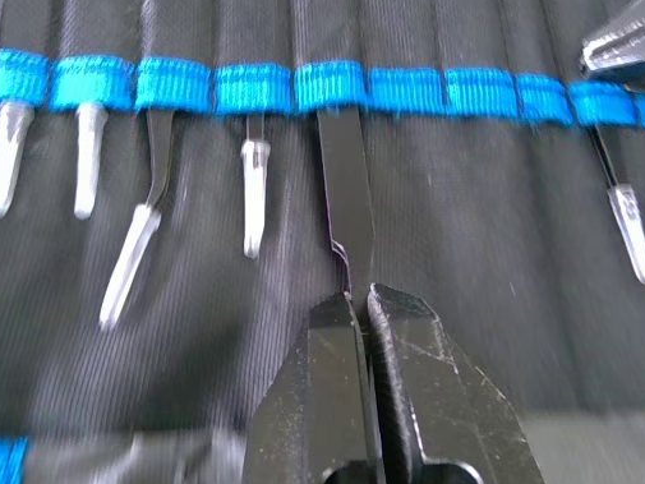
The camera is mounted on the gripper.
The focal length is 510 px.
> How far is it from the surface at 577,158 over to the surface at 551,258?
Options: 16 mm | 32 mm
32 mm
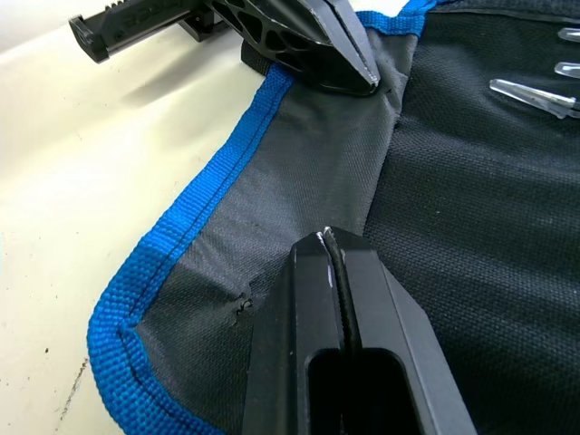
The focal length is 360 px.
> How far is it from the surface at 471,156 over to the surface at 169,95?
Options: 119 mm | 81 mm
119 mm
